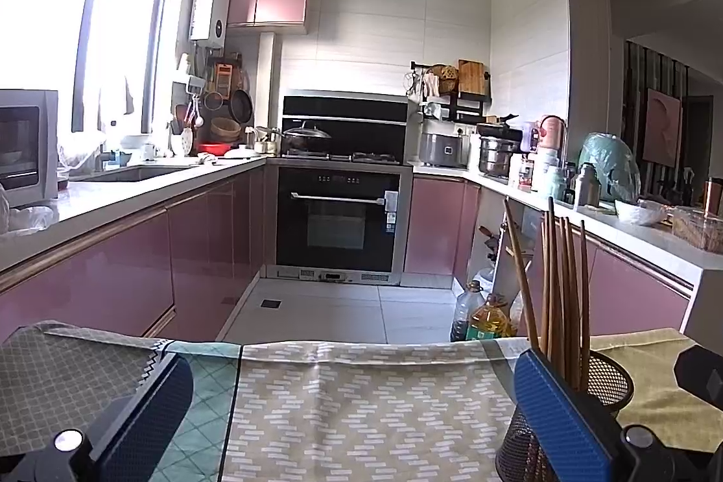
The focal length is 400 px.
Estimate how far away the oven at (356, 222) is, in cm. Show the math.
Actual size ≈ 81.9 cm
Edges: (276, 217), (406, 226)
Size in the image = √((406 − 276)² + (226 − 217)²) = 130 px
Distance = focal length × actual size ÷ size in the image = 400 × 81.9 ÷ 130 = 252.0 cm
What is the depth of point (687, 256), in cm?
66.0
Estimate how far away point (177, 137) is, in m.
2.127
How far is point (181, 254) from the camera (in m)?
1.208
